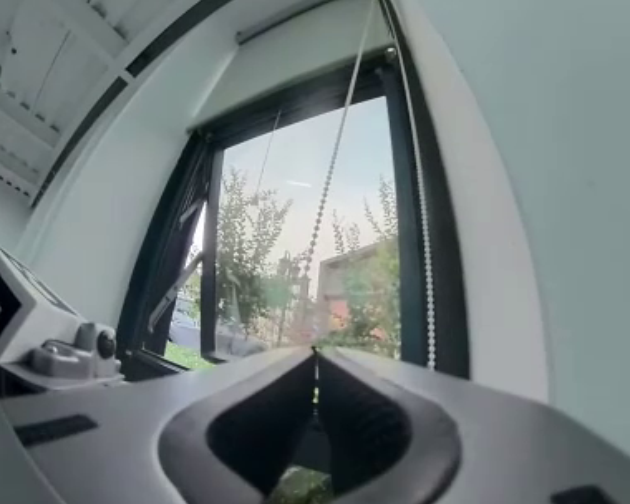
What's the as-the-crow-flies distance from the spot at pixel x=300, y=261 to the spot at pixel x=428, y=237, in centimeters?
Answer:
38.2
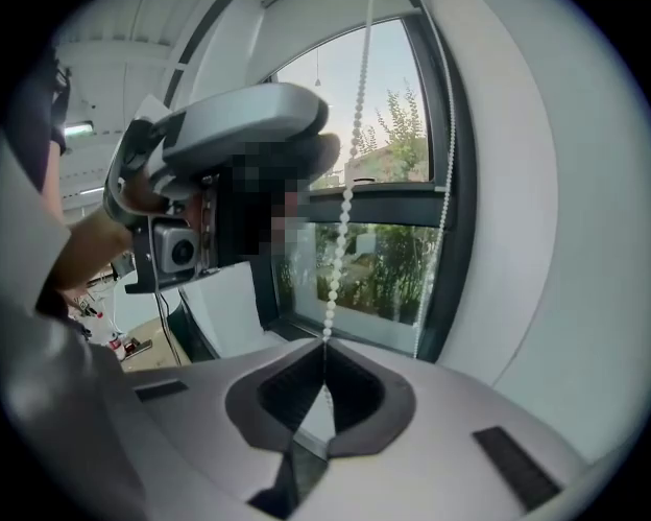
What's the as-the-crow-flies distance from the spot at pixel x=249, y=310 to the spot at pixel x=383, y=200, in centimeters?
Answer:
72.3
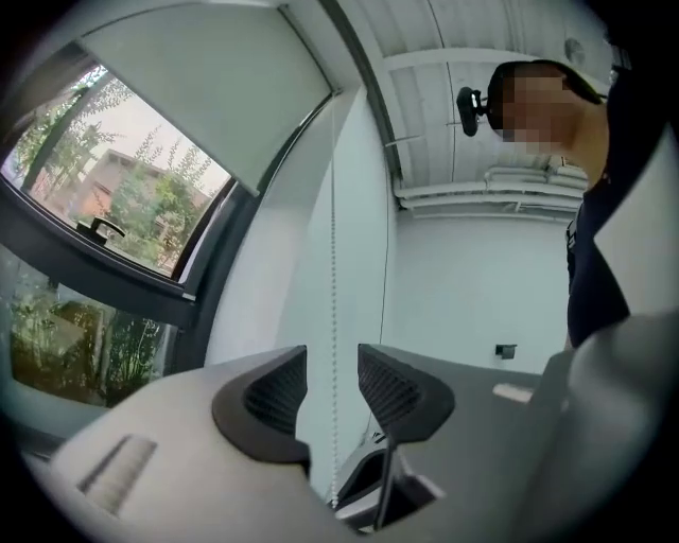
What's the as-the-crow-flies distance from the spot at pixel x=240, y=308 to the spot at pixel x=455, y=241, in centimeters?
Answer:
202.3
